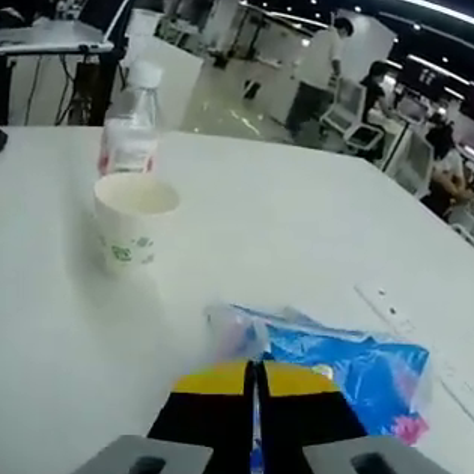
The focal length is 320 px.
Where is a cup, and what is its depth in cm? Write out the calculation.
Pixel: (134, 200)
Edges: (131, 173), (148, 267)
Size in pixels = sqrt((148 - 131)^2 + (267 - 173)^2) = 96 px
Actual size: about 8.6 cm
Distance from the camera = focal length * actual size / size in pixels = 320 * 8.6 / 96 = 28.7 cm
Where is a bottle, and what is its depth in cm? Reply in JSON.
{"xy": [131, 128], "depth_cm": 27.0}
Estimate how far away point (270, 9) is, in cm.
465.6
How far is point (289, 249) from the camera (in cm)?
42.2
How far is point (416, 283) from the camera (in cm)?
46.8
